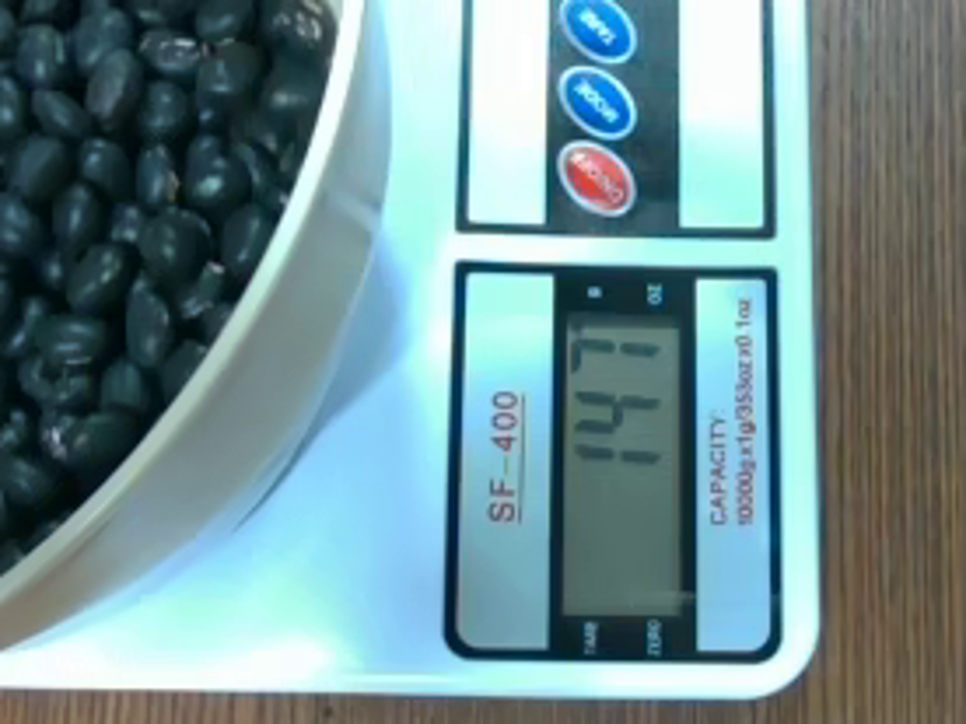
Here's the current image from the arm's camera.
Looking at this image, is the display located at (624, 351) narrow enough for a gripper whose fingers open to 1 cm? no
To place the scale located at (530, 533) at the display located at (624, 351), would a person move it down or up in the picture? up
